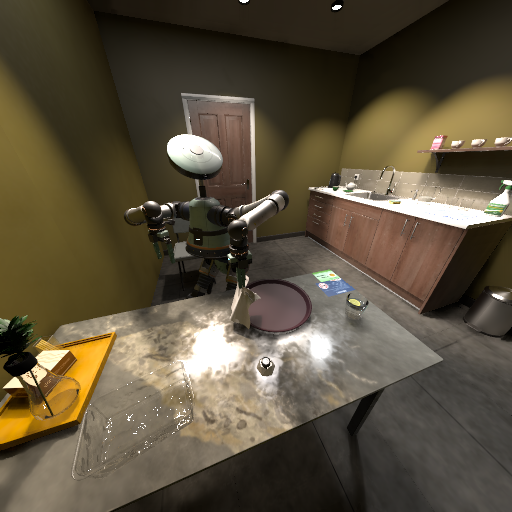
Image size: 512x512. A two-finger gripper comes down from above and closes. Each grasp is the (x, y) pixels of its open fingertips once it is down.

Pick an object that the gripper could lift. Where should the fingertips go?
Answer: [[254, 368], [277, 370]]

